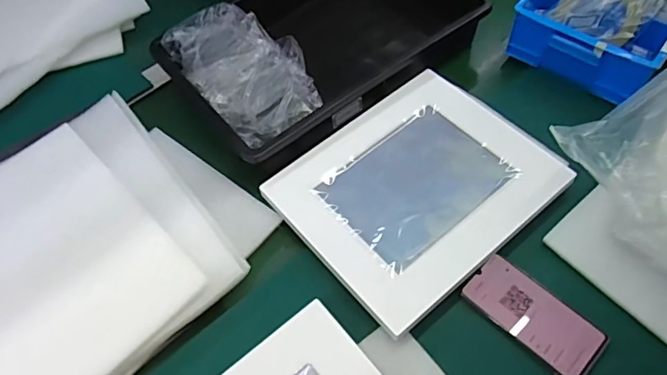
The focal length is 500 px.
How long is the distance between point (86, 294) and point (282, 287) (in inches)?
8.52

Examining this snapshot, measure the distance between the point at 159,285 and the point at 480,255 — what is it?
35.5 centimetres

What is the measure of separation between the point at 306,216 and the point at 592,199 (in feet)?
1.131

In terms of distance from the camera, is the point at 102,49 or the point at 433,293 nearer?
the point at 433,293

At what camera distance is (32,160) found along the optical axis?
25.36 inches

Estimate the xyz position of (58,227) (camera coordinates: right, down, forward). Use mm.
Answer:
(-326, 47, 597)

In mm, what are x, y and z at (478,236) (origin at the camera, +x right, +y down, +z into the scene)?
(164, 56, 571)

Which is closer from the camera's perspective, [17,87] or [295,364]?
[295,364]

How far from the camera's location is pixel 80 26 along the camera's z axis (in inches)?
32.67

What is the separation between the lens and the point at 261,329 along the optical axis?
1.881 feet

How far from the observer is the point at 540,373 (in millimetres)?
522

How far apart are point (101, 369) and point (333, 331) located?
0.240 meters

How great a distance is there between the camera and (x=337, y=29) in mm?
916

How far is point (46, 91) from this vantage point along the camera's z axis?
778 mm

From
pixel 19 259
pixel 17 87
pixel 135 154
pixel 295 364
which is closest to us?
pixel 295 364

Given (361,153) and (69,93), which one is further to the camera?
(69,93)

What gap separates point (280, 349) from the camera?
1.734 ft

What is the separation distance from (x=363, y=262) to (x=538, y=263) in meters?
0.204

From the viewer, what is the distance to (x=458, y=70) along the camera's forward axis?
2.595 ft

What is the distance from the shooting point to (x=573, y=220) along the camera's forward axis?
23.71 inches

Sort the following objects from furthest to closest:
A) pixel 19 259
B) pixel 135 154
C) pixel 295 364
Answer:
pixel 135 154
pixel 19 259
pixel 295 364

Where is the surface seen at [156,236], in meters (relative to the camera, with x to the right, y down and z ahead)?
(-0.206, 0.057, 0.586)

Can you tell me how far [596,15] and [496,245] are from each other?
387mm
